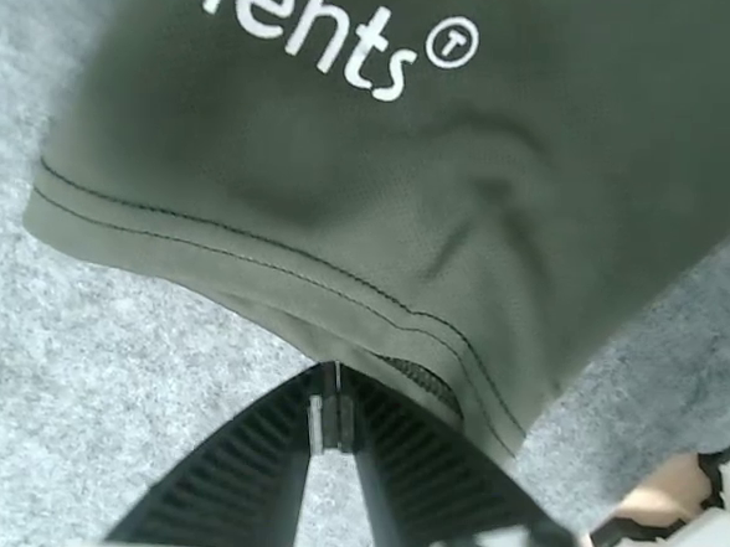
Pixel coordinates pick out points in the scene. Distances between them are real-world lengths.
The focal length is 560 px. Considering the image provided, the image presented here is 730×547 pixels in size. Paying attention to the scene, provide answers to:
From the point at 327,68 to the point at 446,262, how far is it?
6.2 cm

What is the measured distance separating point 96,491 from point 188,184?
11.9 centimetres

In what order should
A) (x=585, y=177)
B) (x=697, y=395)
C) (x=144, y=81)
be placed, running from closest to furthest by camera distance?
1. (x=144, y=81)
2. (x=585, y=177)
3. (x=697, y=395)

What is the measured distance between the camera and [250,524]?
85mm

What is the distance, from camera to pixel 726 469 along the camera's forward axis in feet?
0.677

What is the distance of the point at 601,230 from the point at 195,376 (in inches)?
5.18

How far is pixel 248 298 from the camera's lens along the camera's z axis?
6.26 inches

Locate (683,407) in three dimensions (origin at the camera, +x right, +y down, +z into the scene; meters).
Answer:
(0.111, 0.047, 0.194)

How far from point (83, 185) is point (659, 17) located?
0.495ft

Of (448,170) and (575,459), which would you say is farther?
(575,459)

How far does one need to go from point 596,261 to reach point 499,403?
52mm

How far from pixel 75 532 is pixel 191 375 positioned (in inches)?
3.25

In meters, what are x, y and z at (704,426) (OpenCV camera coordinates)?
(0.121, 0.054, 0.198)

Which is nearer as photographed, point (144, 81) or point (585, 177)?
point (144, 81)

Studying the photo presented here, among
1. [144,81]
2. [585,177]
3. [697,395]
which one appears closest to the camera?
[144,81]

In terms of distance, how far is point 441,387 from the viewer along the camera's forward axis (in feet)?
0.561

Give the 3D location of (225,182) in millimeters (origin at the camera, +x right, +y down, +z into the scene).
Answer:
(-36, -23, 145)

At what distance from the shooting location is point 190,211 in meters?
0.146

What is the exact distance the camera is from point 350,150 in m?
0.149

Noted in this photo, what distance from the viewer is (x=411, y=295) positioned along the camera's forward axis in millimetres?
164

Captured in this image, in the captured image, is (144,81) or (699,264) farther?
(699,264)

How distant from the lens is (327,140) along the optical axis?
14.7 centimetres

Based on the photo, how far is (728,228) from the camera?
16.8 centimetres
